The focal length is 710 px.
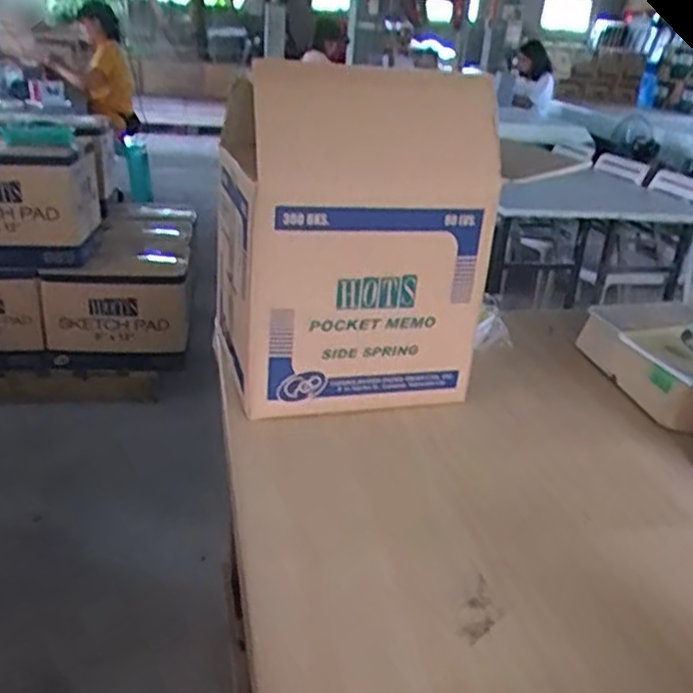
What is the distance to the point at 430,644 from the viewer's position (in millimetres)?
585

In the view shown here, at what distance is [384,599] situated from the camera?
63.6 centimetres

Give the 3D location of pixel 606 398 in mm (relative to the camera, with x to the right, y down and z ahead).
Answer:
(391, 78, 1067)

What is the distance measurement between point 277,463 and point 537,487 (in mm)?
306

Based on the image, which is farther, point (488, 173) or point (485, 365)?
point (485, 365)

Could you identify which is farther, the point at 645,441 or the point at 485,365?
the point at 485,365

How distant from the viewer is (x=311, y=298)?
0.882 meters

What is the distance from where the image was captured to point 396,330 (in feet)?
3.068

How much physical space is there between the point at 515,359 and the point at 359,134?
51.3cm

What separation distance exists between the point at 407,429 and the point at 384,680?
40.8 cm

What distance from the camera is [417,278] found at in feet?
2.991

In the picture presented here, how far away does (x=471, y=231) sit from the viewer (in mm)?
915

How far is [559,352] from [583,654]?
0.673 metres

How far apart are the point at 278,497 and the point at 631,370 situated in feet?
2.023

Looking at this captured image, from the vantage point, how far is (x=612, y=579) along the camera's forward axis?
716mm

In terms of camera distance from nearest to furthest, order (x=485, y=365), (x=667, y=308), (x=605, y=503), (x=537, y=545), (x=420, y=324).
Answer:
(x=537, y=545) < (x=605, y=503) < (x=420, y=324) < (x=485, y=365) < (x=667, y=308)

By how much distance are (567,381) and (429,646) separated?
0.631m

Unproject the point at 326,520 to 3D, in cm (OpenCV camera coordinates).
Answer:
(-2.0, 18.1, 73.9)

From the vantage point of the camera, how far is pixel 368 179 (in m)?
0.857

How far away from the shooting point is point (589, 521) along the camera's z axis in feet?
2.582

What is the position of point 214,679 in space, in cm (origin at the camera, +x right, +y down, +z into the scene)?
(-29.3, 74.0, 157.7)

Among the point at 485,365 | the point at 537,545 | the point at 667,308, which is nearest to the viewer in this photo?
the point at 537,545

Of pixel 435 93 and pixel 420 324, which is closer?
pixel 435 93
